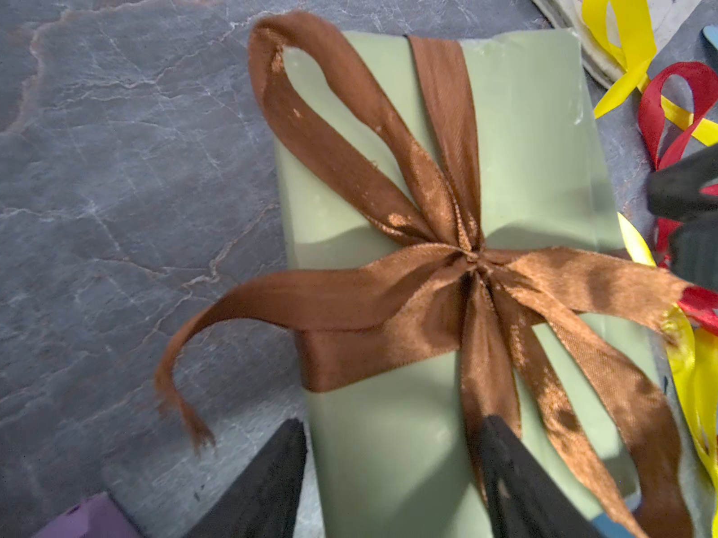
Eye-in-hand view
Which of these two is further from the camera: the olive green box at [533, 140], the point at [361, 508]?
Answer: the olive green box at [533, 140]
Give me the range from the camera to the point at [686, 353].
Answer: 19.4 centimeters
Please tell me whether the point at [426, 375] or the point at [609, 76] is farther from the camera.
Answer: the point at [609, 76]
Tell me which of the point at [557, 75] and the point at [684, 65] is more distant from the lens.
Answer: the point at [684, 65]
